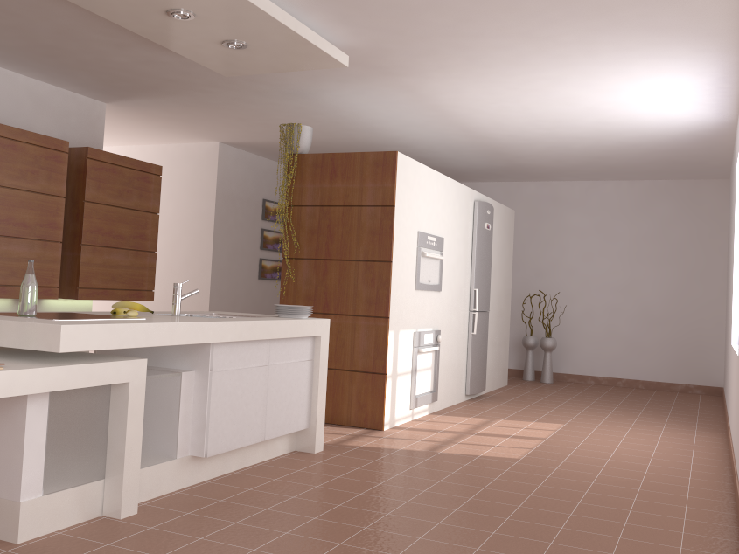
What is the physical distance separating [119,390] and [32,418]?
41 centimetres

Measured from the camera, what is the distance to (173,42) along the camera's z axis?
4442mm

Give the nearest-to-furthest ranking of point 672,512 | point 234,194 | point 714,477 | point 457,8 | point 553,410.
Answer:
point 672,512
point 457,8
point 714,477
point 553,410
point 234,194

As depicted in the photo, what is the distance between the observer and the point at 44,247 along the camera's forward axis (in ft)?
18.6

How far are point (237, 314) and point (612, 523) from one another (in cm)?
243

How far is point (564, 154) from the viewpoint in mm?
7966

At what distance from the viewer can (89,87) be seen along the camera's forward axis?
6168mm

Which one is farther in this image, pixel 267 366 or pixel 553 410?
pixel 553 410

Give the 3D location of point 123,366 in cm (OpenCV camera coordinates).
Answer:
(-99, 36, 314)

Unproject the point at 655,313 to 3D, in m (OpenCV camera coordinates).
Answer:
(3.40, 0.43, 9.25)

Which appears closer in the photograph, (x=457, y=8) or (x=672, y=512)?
(x=672, y=512)

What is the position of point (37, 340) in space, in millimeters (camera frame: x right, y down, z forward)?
(-1211, 231, 2823)

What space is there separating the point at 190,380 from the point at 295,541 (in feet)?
3.42

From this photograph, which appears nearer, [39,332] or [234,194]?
[39,332]

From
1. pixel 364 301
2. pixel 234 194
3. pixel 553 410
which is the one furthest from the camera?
pixel 234 194

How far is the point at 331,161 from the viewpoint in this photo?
576cm

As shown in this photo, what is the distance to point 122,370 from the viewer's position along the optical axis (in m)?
3.13

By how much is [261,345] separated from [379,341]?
5.18 feet

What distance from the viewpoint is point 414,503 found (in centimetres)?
365

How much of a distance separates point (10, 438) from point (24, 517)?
292mm

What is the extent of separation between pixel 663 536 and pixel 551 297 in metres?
6.54

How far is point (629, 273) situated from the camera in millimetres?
9389

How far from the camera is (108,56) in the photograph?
5.27 metres
